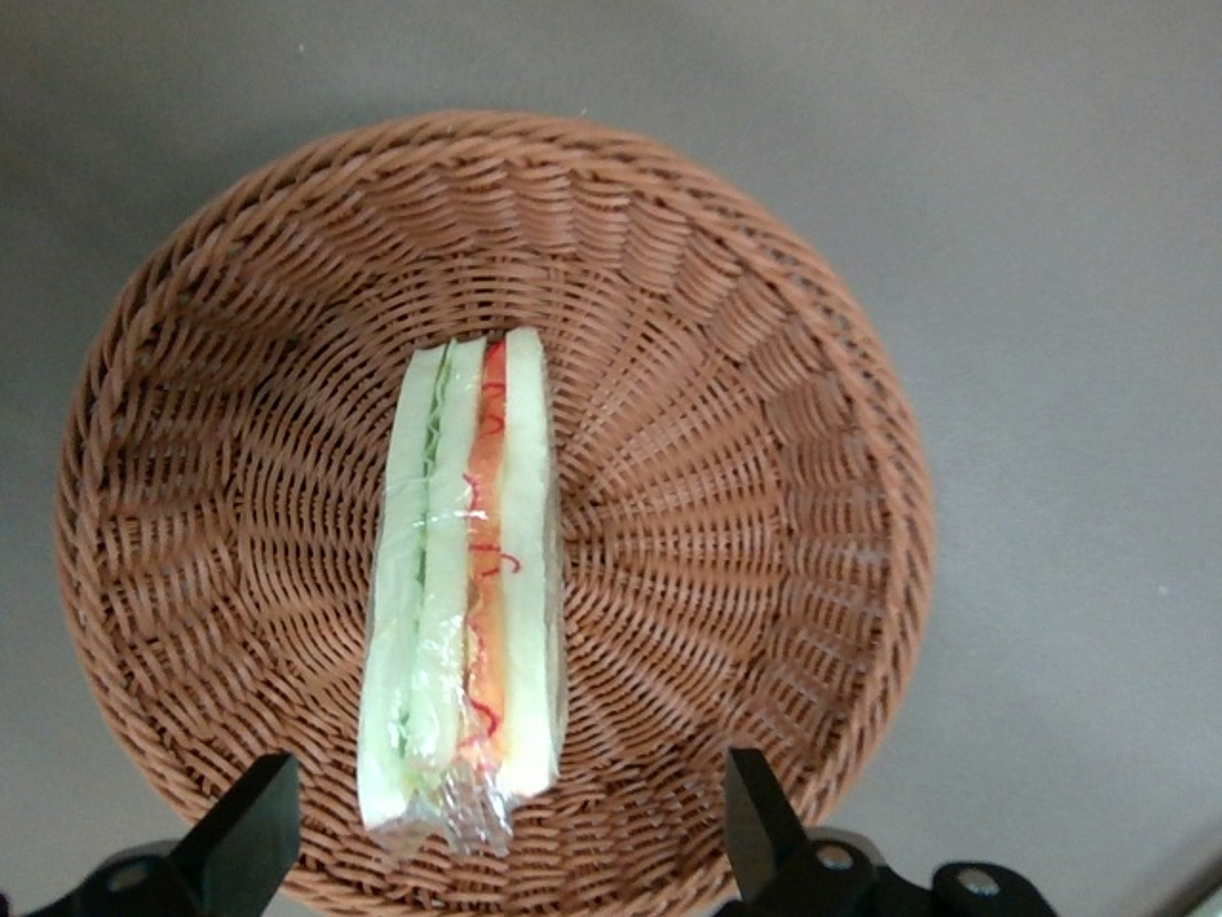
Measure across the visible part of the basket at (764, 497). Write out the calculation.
Actual span ≈ 28.9 cm
Edge pixels: (56, 514), (932, 514)
Span in pixels = 932 - 56 = 876 px
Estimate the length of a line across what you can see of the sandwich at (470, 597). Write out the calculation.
Actual span ≈ 15.0 cm
Edge pixels: (454, 846), (487, 341)
Span in pixels = sqrt((487 - 454)^2 + (846 - 341)^2) = 506 px
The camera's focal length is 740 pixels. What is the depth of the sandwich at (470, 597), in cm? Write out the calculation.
Depth = focal length * actual span / span in pixels = 740 * 15.0 / 506 = 21.9 cm
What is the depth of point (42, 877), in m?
0.329
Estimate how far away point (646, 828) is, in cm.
29.1
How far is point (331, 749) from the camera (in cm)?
29.7
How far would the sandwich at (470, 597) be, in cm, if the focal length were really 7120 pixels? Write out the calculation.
Depth = focal length * actual span / span in pixels = 7120 * 15.0 / 506 = 211.1 cm
